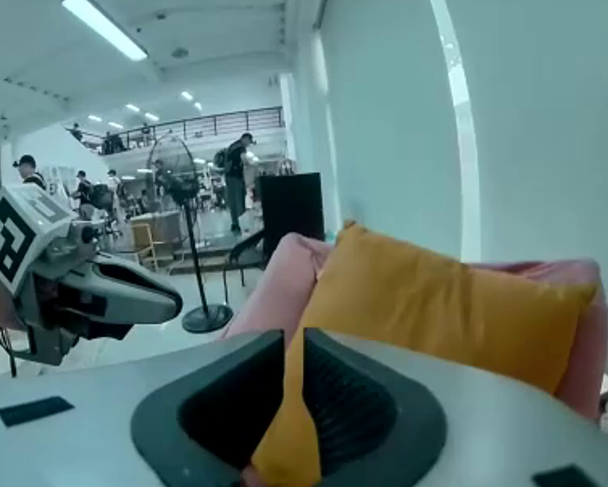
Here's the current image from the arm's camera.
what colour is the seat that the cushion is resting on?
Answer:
the seat under the cushion is pink.
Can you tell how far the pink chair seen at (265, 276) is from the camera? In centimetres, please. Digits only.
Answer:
58.0
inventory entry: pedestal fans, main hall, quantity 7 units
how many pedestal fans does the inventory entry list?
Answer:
7 units
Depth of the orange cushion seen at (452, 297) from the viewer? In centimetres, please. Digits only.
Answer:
27.3
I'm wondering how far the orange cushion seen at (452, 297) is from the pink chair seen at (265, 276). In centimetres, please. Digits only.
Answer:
40.9
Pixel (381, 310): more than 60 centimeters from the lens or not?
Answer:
no
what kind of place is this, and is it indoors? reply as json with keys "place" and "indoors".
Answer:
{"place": "large open hall with an upper level", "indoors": true}
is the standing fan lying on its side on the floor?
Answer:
no, the fan is standing upright on its round base.
